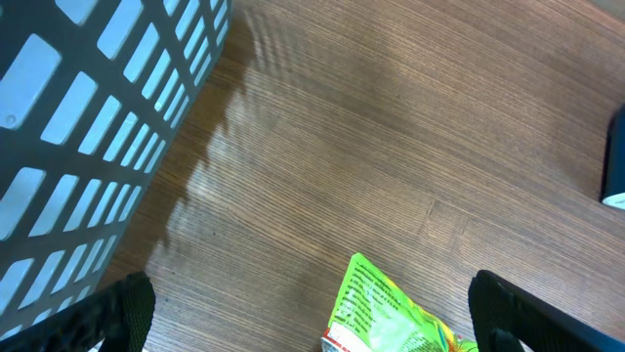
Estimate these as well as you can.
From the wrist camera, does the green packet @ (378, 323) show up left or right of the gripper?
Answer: right
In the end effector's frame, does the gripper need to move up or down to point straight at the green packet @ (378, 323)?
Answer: down
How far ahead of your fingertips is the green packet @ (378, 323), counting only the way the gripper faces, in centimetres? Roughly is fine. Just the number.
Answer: 10
